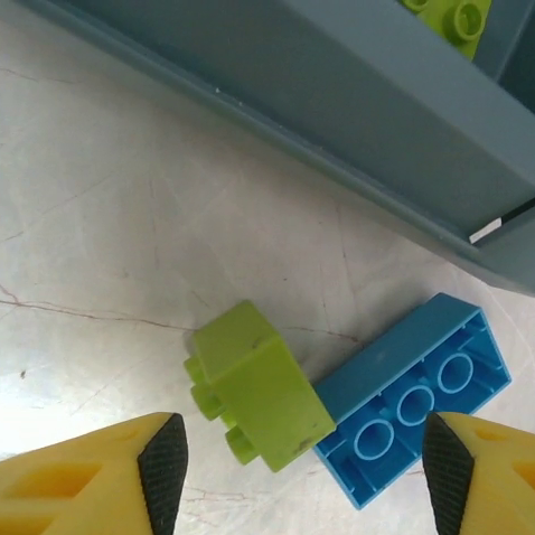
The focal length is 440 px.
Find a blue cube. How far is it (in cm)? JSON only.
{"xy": [435, 363], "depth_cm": 13.0}
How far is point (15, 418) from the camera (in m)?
0.11
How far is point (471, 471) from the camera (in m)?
0.07
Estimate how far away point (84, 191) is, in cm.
10.7
